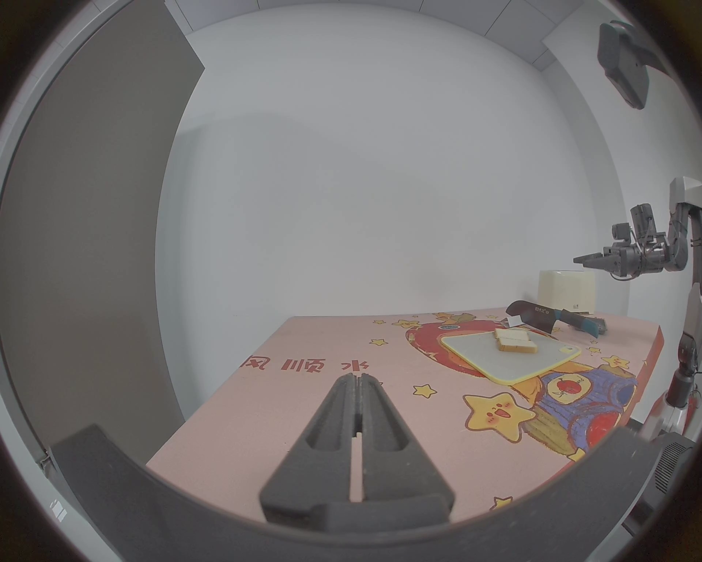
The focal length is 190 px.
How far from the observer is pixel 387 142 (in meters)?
0.61

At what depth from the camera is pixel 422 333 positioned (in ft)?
1.44

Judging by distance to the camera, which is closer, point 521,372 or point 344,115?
point 521,372

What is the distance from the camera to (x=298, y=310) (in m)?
0.60

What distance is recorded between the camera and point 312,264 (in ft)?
1.99

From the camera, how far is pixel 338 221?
1.998ft

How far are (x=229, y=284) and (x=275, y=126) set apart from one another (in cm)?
59.6

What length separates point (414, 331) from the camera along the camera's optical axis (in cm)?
45.4

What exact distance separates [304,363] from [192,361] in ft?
2.10

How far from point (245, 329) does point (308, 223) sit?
0.42 meters

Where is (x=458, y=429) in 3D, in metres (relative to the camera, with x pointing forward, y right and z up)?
(0.141, 0.101, -0.144)

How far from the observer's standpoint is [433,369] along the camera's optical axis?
26.5cm

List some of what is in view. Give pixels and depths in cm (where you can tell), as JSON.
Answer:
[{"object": "cream toaster", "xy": [567, 291]}, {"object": "pink cartoon-printed counter", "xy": [307, 411], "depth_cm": 17.9}, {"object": "teal handle", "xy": [573, 320]}]

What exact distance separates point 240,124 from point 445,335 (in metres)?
0.98

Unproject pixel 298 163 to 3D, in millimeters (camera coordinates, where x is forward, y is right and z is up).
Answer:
(584, -188, 400)

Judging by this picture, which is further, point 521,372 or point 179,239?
point 179,239

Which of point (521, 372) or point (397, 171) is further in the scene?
point (397, 171)

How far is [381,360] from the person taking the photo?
1.001 feet
